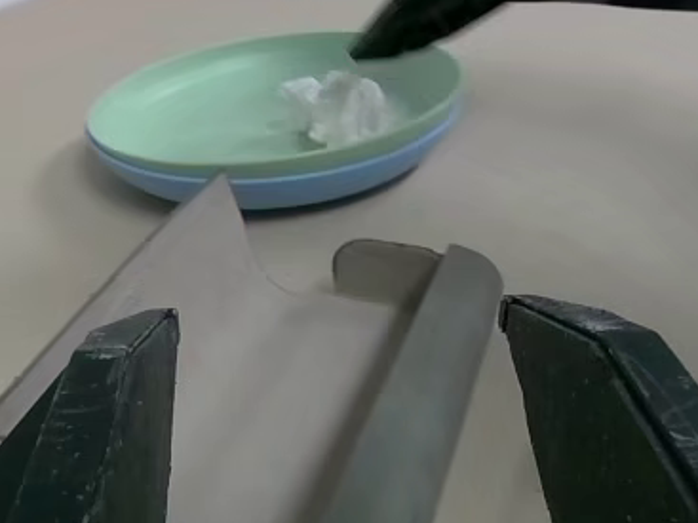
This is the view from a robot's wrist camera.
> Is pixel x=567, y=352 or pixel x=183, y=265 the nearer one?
Pixel x=567, y=352, by the look of it.
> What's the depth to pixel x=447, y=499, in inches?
I'd say 7.8 inches.
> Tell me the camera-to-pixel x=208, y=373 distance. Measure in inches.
I'd say 9.4 inches.
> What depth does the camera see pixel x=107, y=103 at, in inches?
About 15.9 inches.
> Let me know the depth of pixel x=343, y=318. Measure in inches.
Roughly 10.6 inches.
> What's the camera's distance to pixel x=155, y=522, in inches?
Close to 3.1 inches.
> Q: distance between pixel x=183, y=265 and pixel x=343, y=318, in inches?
Around 2.4 inches, point to point.
